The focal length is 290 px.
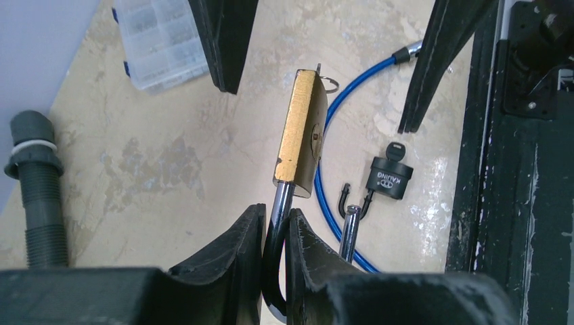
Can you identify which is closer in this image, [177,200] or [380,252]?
[380,252]

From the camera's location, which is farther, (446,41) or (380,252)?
(380,252)

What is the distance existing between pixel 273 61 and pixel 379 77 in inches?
7.08

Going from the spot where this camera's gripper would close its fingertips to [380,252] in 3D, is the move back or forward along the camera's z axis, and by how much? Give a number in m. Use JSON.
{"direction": "forward", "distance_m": 0.263}

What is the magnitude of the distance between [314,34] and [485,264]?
1.442 ft

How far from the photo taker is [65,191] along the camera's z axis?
487 mm

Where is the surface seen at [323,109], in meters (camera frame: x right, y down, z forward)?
(0.016, -0.027, 0.144)

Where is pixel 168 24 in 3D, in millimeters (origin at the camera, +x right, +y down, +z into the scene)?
(-213, -242, 502)

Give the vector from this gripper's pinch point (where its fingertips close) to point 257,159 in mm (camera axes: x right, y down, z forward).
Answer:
(-45, -31, 316)

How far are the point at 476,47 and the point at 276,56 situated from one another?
33.0 centimetres

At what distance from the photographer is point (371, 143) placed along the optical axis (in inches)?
17.76

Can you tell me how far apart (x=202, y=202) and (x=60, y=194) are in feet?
0.824

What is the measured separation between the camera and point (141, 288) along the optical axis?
0.104 feet

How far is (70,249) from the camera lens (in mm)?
461

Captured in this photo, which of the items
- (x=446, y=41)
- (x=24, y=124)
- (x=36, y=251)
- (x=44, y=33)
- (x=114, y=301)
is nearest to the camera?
(x=114, y=301)

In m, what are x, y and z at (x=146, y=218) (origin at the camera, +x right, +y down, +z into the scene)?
(-0.228, 0.086, 0.460)

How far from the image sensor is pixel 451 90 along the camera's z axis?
18.04 inches

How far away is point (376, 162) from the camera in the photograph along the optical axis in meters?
0.418

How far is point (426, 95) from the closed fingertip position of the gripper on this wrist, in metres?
0.086

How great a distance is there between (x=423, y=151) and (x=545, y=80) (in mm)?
208

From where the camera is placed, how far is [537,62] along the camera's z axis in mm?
424

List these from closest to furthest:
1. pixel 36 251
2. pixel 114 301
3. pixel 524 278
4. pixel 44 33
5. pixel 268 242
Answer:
pixel 114 301 < pixel 268 242 < pixel 524 278 < pixel 36 251 < pixel 44 33

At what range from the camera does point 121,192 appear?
1.560 feet

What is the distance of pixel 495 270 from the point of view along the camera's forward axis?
387 mm

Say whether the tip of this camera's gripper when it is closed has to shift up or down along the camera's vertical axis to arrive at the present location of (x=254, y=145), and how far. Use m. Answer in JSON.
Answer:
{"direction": "up", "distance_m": 0.054}

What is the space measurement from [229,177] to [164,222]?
12.3 cm

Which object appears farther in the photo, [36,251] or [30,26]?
[30,26]
